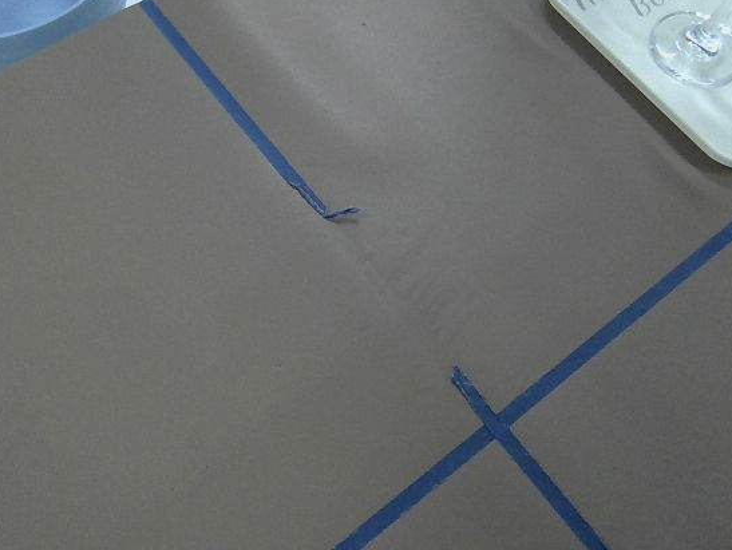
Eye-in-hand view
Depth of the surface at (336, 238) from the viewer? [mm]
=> 404 mm
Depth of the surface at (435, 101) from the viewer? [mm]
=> 449 mm
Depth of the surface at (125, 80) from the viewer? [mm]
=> 451 mm
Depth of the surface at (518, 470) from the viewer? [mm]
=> 348 mm
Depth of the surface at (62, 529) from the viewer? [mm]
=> 332 mm
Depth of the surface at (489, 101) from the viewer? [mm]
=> 450 mm
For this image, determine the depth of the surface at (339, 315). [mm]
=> 383 mm
